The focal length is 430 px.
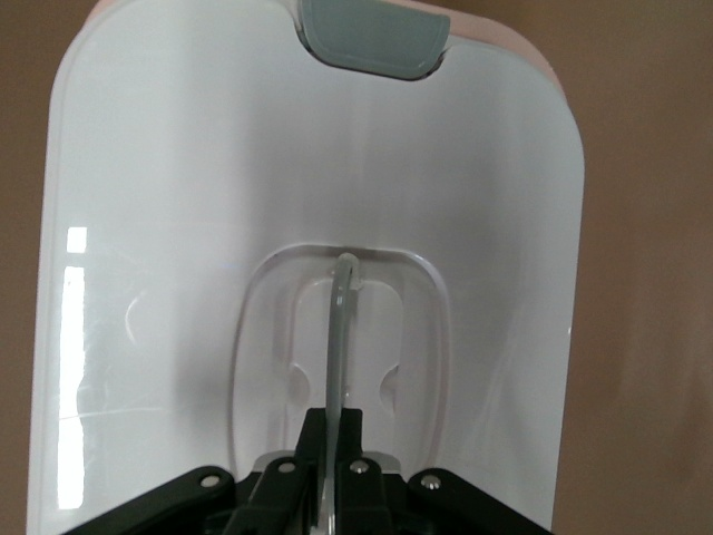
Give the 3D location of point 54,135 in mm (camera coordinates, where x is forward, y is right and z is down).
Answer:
(164, -117, -52)

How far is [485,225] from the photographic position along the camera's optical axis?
0.688 ft

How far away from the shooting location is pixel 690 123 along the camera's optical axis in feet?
1.358

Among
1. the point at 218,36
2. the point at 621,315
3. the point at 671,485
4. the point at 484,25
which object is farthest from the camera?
the point at 671,485

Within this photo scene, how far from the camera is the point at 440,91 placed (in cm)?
19.9

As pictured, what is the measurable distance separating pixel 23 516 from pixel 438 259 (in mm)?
327

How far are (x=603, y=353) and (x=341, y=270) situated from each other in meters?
0.336

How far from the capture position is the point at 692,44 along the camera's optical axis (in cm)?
40.5

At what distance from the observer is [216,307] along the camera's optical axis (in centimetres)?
19.0

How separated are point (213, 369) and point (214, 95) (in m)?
0.118

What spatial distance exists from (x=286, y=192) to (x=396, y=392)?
109 millimetres

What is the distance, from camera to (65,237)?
167 mm

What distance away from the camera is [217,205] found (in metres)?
0.187

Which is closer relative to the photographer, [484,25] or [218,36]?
[218,36]

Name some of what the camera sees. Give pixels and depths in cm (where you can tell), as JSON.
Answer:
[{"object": "box lid", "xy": [167, 222], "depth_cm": 18.1}, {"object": "clear handle", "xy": [341, 323]}]

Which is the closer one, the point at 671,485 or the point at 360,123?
the point at 360,123

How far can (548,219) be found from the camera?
208mm

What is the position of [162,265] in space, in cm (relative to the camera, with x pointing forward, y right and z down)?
(18.2, -8.4, -0.3)
